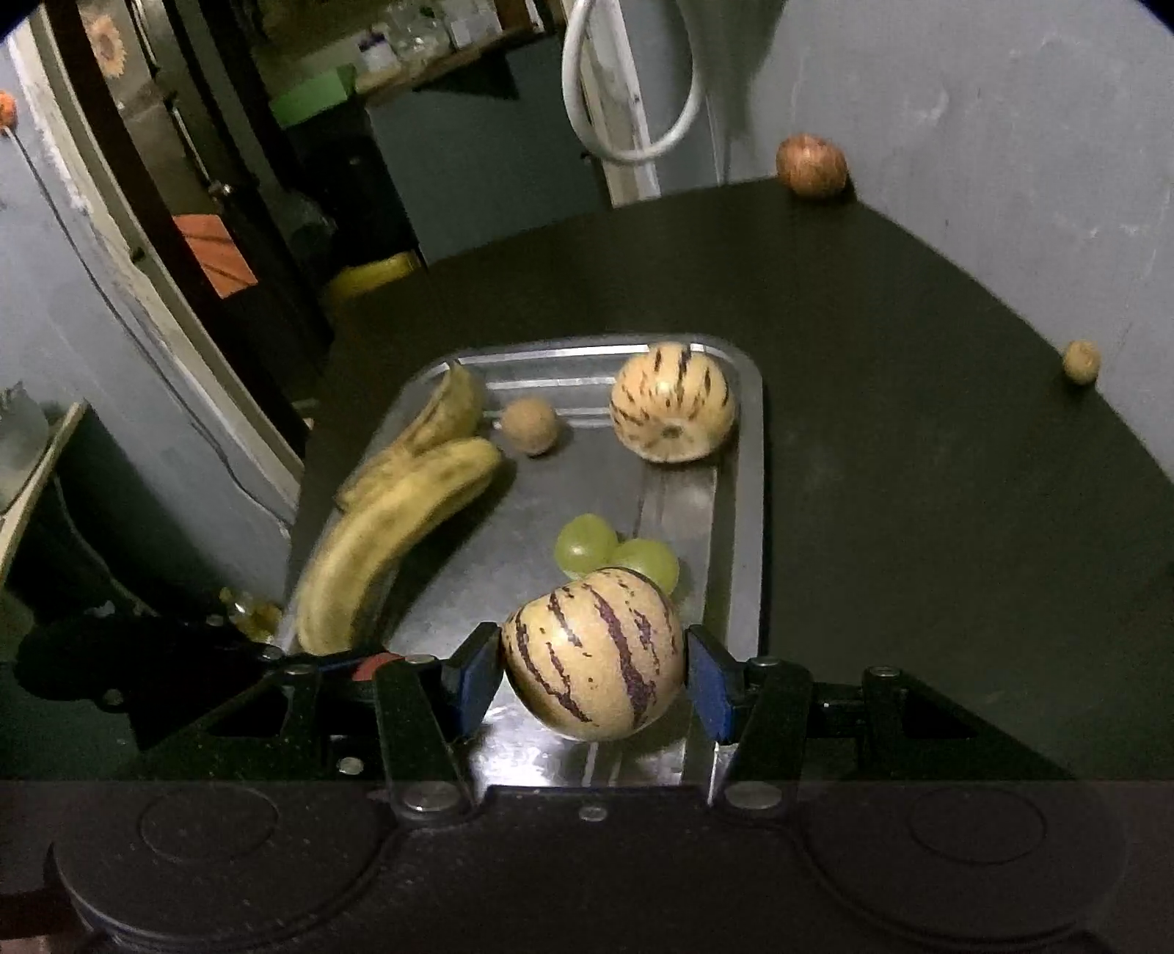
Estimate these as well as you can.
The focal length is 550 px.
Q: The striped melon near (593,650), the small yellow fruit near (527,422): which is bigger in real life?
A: striped melon
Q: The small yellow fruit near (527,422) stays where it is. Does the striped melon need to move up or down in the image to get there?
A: up
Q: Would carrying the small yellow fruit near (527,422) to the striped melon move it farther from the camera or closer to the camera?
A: closer
